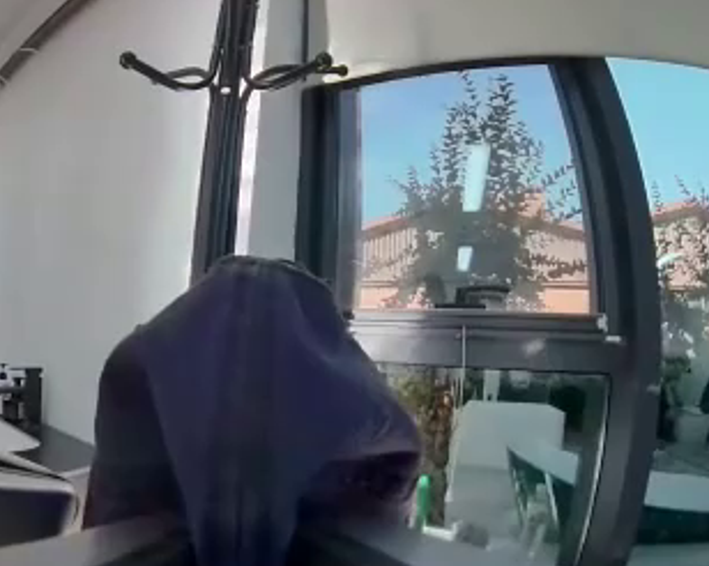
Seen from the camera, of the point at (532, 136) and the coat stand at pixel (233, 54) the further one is the point at (532, 136).
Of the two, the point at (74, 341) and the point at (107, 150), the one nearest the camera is the point at (74, 341).
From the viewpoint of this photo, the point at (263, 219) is 0.728 meters away.
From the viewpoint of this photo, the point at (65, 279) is 0.779 meters away.
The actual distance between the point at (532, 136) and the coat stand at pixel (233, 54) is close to 0.753 meters.
